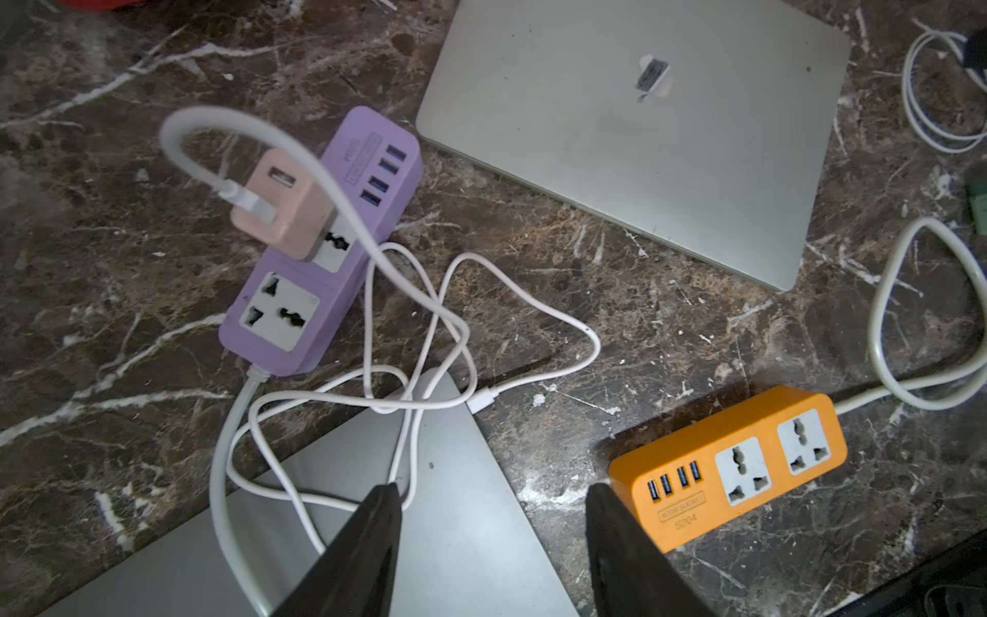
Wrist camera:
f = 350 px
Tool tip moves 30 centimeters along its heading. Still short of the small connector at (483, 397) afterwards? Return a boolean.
False

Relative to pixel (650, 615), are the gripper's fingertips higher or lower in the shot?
Higher.

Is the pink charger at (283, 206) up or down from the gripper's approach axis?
Up.

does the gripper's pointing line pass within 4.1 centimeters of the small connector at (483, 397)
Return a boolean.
False

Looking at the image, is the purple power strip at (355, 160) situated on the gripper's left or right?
Left.

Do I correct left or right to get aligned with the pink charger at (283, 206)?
Left.

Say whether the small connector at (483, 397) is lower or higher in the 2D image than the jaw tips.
Higher.

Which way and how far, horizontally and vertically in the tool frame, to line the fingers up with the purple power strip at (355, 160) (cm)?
8.2 centimeters left / 6.8 centimeters up.

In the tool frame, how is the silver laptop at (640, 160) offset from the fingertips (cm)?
11.2 centimeters right / 6.4 centimeters up / 21.0 centimeters forward.

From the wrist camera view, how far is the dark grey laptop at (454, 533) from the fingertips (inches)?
Roughly 6.0 inches.

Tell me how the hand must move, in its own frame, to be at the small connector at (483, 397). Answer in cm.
0.3 centimeters left / 6.6 centimeters down / 11.9 centimeters forward.

